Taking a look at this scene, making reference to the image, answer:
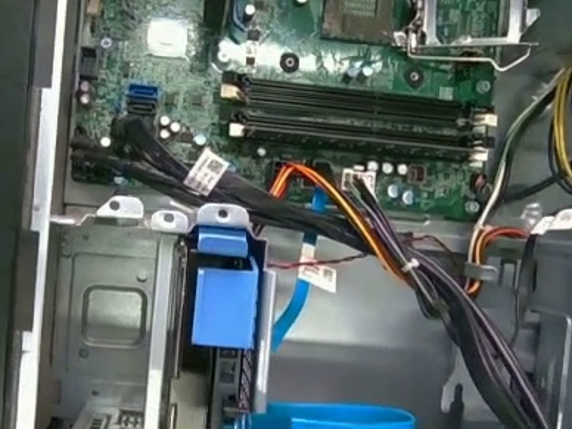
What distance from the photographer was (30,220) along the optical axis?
0.17 m

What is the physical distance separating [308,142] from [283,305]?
10.1 centimetres

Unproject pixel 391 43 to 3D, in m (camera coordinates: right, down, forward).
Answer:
(0.061, -0.101, 0.359)

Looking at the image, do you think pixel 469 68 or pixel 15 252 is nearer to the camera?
pixel 15 252

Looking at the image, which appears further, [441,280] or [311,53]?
[311,53]

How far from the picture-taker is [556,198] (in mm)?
385

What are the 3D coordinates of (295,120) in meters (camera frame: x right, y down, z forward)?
(0.005, -0.054, 0.340)

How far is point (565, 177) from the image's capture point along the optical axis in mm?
348

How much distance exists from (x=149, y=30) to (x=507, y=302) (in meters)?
0.24

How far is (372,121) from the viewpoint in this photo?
0.35m

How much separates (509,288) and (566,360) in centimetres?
5.0

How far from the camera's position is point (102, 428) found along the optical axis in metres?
0.30

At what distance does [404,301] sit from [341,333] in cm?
4.6

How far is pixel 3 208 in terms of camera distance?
0.17m

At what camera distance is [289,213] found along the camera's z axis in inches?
11.13

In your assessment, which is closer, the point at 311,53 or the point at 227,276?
the point at 227,276

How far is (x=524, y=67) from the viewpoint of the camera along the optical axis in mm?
372

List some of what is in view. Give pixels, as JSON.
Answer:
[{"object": "blue data cable", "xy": [339, 423]}]
